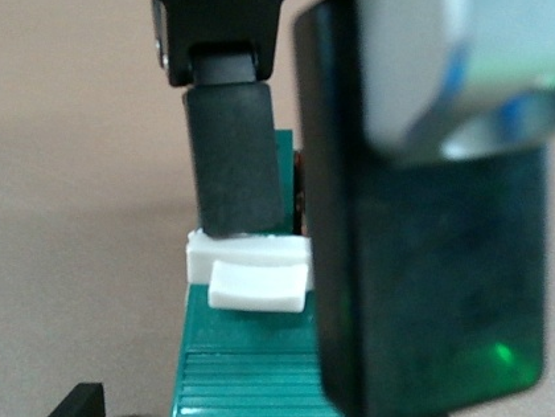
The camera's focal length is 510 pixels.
Question: Point (x=465, y=208) or point (x=242, y=155), which one's closer?
Answer: point (x=465, y=208)

Question: camera distance: point (x=447, y=317) less than the white lever located at (x=254, y=276)? (yes/no)
Answer: yes

